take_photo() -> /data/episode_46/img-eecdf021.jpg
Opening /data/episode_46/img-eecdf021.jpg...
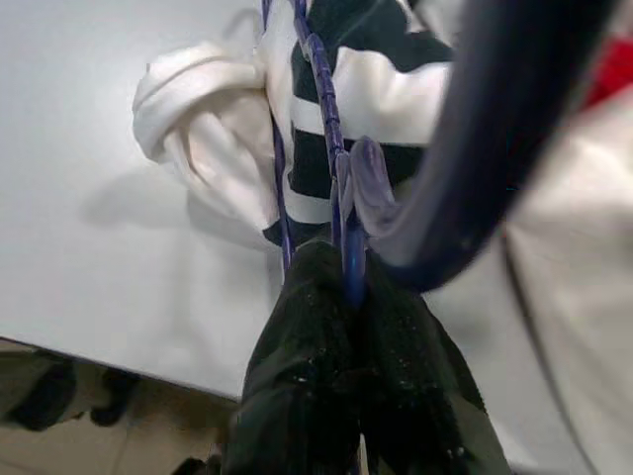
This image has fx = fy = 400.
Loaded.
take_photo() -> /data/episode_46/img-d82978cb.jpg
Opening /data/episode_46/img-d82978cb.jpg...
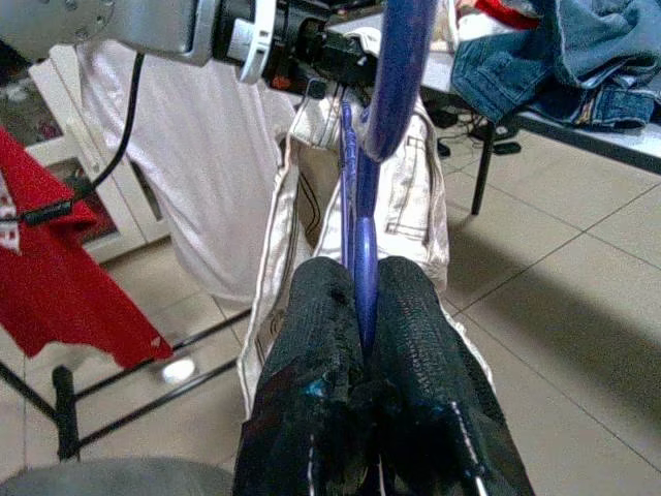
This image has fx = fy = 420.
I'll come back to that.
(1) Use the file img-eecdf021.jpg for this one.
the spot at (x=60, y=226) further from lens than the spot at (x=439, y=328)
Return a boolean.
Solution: True
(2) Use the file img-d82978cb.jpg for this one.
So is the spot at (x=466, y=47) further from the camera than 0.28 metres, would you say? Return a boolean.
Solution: True
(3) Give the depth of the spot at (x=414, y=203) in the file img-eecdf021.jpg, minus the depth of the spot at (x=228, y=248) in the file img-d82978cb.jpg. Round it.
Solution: -0.92 metres.
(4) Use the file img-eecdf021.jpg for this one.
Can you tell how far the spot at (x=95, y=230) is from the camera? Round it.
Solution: About 0.20 metres.
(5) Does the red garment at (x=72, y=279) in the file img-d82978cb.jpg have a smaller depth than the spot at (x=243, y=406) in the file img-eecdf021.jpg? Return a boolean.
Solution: False
